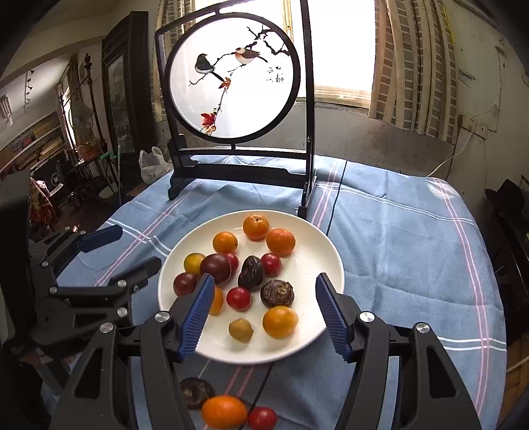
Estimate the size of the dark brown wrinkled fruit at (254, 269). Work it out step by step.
Physical span ≈ 4.3 cm
Opposite edges: (246, 288), (259, 258)
Span in the image = √((259 - 246)² + (288 - 258)²) = 33 px
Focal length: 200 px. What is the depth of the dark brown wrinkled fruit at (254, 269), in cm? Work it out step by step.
Depth = focal length × physical span / span in the image = 200 × 4.3 / 33 = 26.1 cm
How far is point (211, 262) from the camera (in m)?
0.249
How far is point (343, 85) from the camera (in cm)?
78.9
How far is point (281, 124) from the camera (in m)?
1.023
